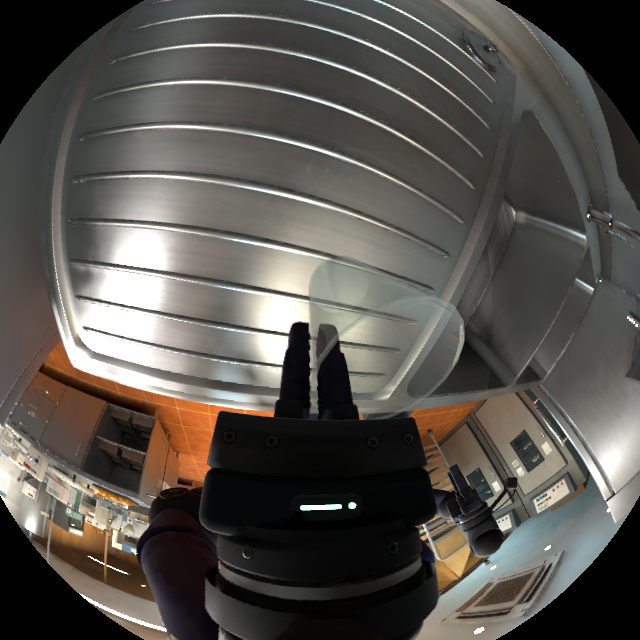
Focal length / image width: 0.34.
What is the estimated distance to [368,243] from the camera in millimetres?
190

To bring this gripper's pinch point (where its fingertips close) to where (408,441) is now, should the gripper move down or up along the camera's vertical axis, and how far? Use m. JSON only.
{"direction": "down", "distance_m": 0.032}

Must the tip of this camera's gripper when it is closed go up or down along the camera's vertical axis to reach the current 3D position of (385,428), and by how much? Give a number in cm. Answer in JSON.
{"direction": "down", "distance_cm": 2.8}

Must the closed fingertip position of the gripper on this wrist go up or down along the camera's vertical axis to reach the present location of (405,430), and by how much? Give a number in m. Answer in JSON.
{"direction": "down", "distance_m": 0.030}

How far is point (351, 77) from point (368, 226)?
0.476ft

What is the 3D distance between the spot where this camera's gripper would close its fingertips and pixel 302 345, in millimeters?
23

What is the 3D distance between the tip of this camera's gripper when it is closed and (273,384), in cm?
16.1

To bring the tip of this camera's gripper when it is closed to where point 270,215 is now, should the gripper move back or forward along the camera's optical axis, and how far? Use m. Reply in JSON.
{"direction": "forward", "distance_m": 0.032}

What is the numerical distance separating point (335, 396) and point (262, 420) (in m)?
0.03

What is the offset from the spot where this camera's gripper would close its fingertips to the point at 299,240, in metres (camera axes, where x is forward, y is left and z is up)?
(0.048, 0.013, 0.076)

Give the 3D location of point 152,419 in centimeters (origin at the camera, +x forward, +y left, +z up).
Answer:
(133.4, 140.3, -83.3)

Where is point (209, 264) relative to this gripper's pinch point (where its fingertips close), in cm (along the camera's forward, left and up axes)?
(4.2, 9.3, 5.7)

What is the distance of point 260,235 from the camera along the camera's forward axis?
0.555ft

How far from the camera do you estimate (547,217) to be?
0.34m

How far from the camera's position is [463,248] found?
20.9 cm

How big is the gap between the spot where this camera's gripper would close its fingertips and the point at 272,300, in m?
0.09

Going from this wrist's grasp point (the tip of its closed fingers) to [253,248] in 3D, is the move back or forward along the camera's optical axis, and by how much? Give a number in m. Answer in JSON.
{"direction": "forward", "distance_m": 0.044}

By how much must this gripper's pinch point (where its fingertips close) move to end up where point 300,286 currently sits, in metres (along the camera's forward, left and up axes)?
(0.071, 0.014, 0.039)

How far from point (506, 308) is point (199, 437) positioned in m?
2.55

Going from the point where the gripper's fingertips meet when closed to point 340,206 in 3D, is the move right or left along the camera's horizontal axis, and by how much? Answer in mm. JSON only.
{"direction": "right", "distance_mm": 21}
